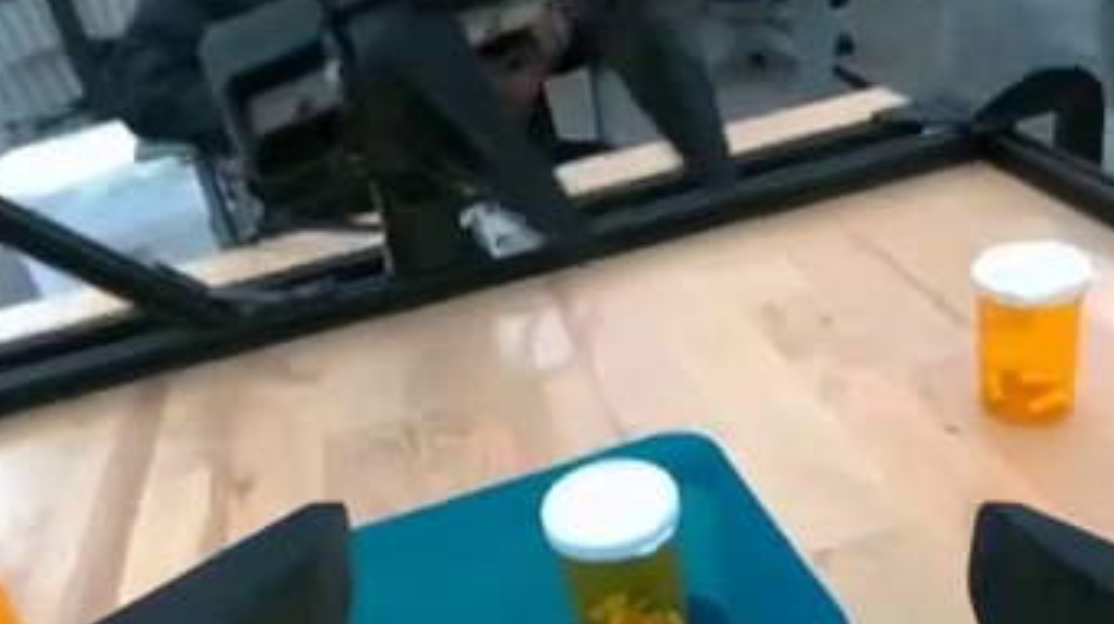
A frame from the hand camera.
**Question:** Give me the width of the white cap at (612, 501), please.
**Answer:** about 1.7 inches

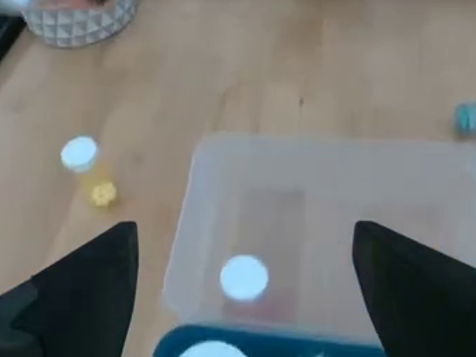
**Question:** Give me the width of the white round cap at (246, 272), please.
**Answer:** about 1.0 inches

